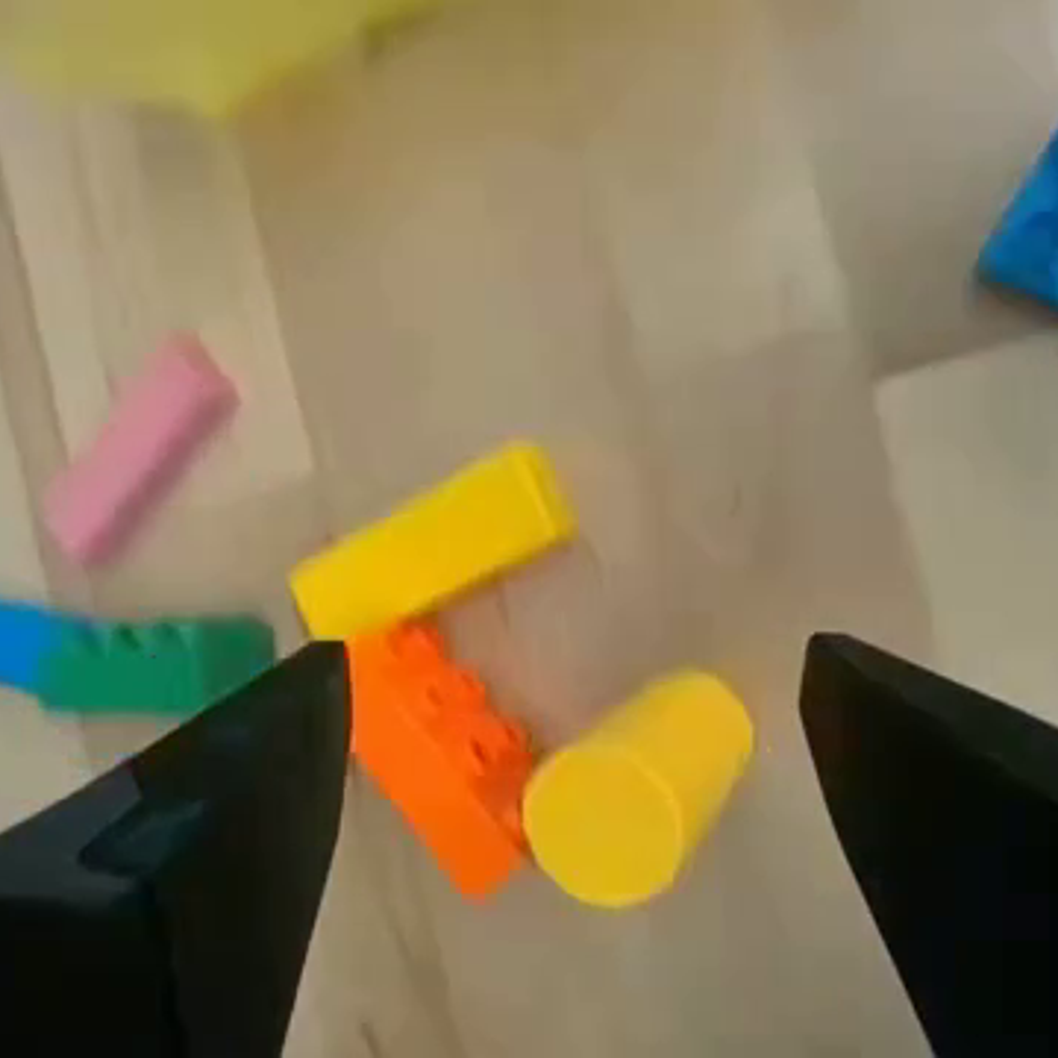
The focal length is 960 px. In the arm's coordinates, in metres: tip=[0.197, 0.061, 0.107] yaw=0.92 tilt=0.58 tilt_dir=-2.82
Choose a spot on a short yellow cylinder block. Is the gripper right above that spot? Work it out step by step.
Short yellow cylinder block: at (639, 786)
Spot straight below the gripper: (779, 598)
Gap right in the picture ≈ -0.009 m
Gap up in the picture ≈ -0.026 m
Picture right, in the arm's axes = (cos(yaw), sin(yaw)) = (cos(0.92), sin(0.92)) = (0.606, 0.796)
Picture up, in the arm's axes = (-sin(yaw), cos(yaw)) = (-0.796, 0.606)
Move = gap right × picture right + gap up × picture up = -0.009 × (0.606, 0.796) + (-0.026) × (-0.796, 0.606) = (0.015, -0.023) m
Goal = tip + move = (0.197, 0.061) + (0.015, -0.023) = (0.212, 0.038) m
Distance to move = √(0.015² + (-0.023)²) = 0.027 m
Lined up (within 0.02 m)? 0.027 ≥ 0.02, so no
